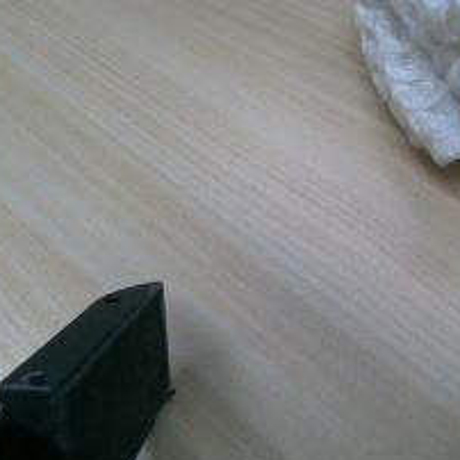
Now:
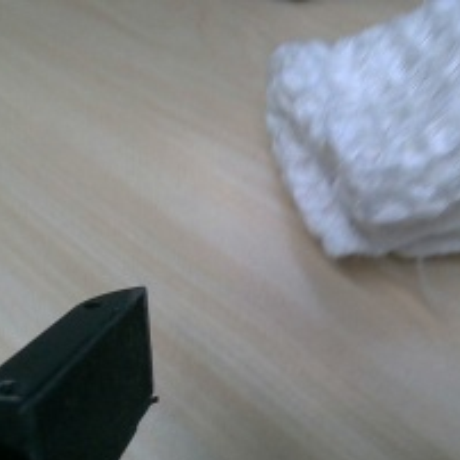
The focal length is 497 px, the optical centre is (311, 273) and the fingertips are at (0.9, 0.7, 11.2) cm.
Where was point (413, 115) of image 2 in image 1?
out of view
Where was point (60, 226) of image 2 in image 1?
[115, 132]
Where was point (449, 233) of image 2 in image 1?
out of view
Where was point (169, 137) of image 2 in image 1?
[236, 42]
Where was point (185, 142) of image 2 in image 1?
[255, 47]
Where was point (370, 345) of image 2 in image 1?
out of view
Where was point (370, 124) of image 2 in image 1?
out of view
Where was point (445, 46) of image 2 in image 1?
out of view
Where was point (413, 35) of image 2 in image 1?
out of view
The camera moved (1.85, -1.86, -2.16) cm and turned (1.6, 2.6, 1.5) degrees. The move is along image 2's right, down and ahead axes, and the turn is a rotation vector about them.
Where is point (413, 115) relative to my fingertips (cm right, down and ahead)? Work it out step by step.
In image 1: out of view, so can't triangulate
Depth by eye: about 12.1 cm
Right of the camera = (x - centre x) * depth / focal length = (413 - 311) * 12.1 / 497 = 2.5 cm
Down from the camera = (y - centre y) * depth / focal length = (115 - 273) * 12.1 / 497 = -3.8 cm
Offset = (right, down, depth) - fingertips = (2.5, -3.8, 12.1) - (0.9, 0.7, 11.2) = (1.6, -4.5, 0.9) cm
Is that point where the fingertips would close? no
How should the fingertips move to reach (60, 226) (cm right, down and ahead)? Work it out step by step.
In image 1: (115, 132)
Lens distortion: small
Without the rotation = (115, 132) rotated by (-1.6, -2.6, -1.5) degrees = (87, 150)
Shift in y = 150 - 226 = -76 px
Pixels from centre = 150 - 273 = -123 px
Depth = (focal length * move down - pixels from centre * move ahead) / shift = (497 * (-1.86) - (-123) * (-2.16)) / (-76) = (-924.42 - 265.68) / (-76) = -1190.1 / (-76) = 15.7 cm
Right of the camera = (x - centre x) * depth / focal length = (60 - 311) * 15.7 / 497 = -7.9 cm
Down from the camera = (y - centre y) * depth / focal length = (226 - 273) * 15.7 / 497 = -1.5 cm
Offset = (right, down, depth) - fingertips = (-7.9, -1.5, 15.7) - (0.9, 0.7, 11.2) = (-8.8, -2.2, 4.5) cm
Is that point where the fingertips would close? no
